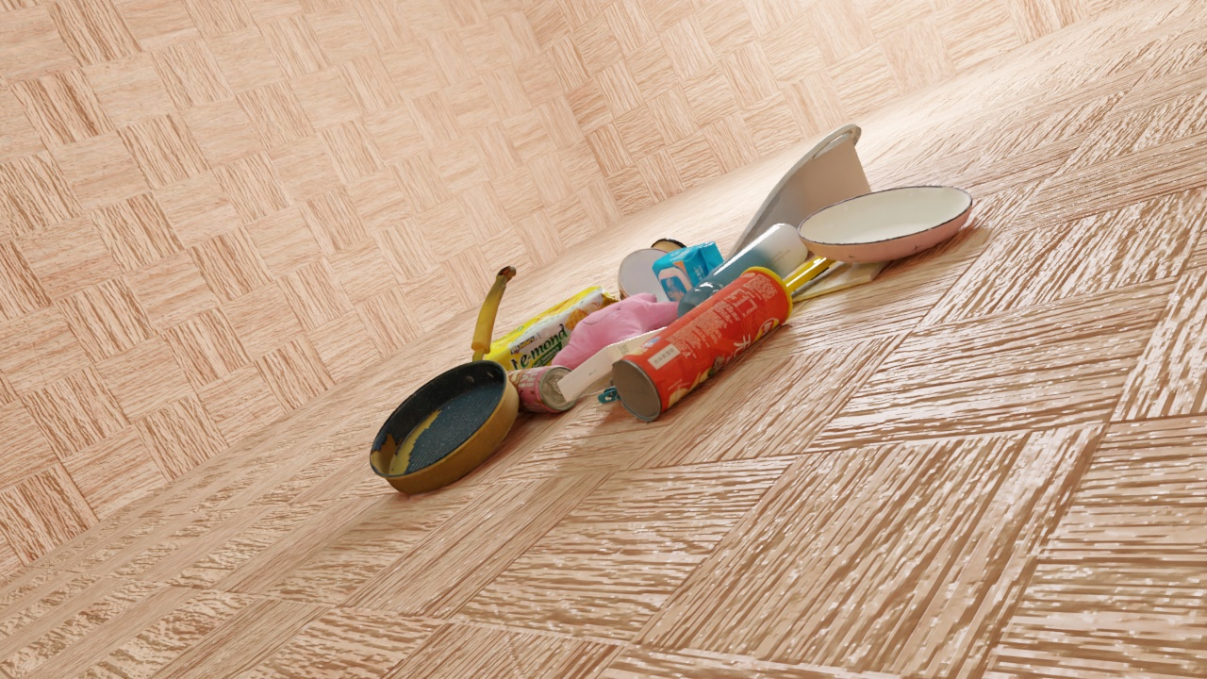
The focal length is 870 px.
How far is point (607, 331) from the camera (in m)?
1.135
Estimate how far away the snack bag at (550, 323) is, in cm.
138.2
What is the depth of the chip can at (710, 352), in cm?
89.5
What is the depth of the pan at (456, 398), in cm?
110.2
